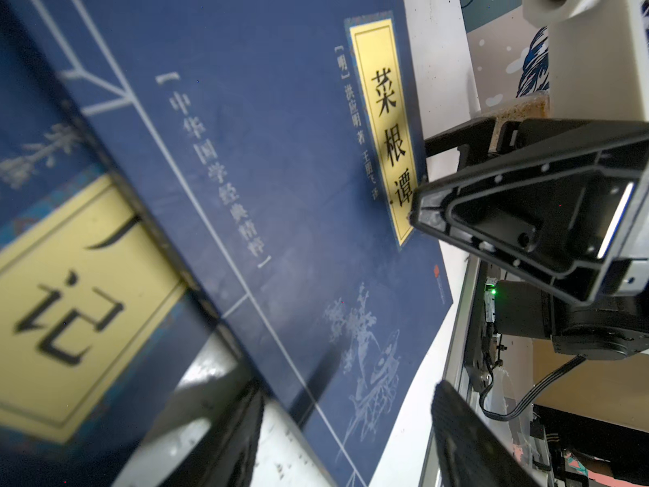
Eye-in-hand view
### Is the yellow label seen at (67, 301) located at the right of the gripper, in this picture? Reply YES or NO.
NO

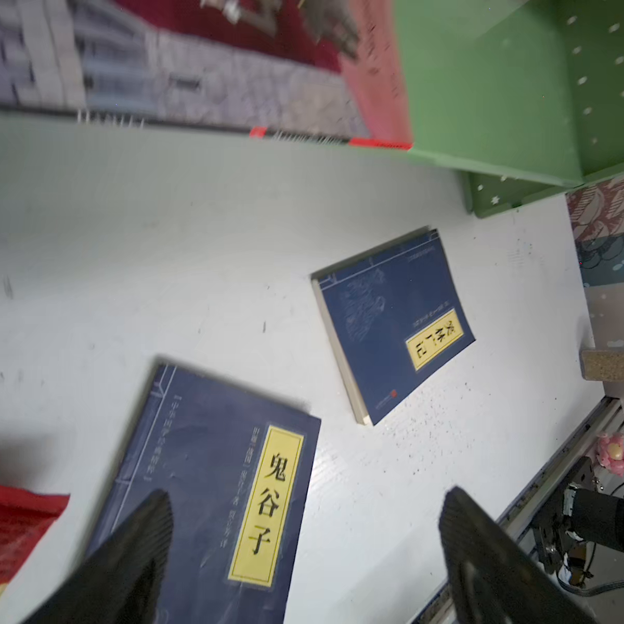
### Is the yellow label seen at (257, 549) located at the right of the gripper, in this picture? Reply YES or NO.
NO

